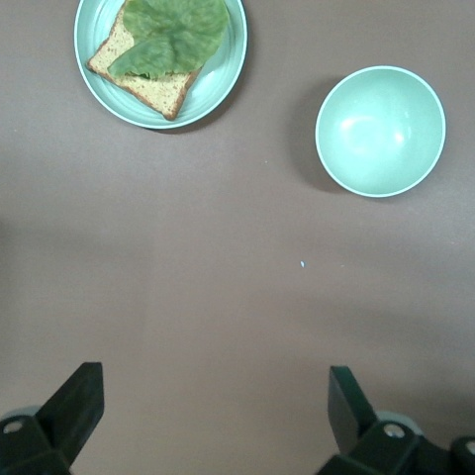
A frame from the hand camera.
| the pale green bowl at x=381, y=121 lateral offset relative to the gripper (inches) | right: 6.8 |
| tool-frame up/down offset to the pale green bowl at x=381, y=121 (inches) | up: 6.9 |
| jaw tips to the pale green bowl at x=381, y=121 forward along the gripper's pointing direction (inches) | 11.5 |
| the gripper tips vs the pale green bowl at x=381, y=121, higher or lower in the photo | lower |
